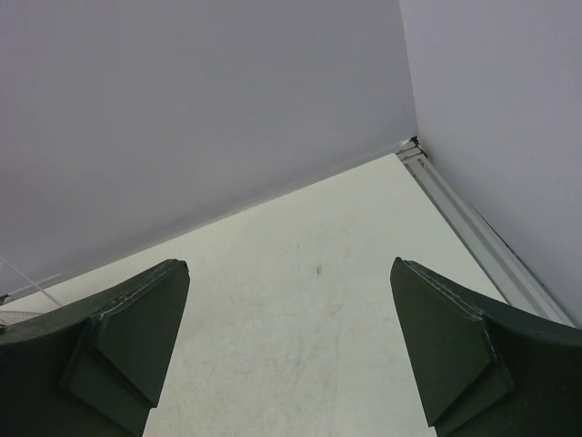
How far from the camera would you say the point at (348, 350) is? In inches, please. 19.7 inches.
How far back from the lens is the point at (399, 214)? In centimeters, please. 65.0 centimeters.
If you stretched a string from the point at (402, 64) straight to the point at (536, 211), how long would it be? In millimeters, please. 398 millimeters.
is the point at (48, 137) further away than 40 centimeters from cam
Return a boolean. True
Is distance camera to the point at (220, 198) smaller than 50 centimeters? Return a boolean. False
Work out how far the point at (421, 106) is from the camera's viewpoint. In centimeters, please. 73.4 centimeters.
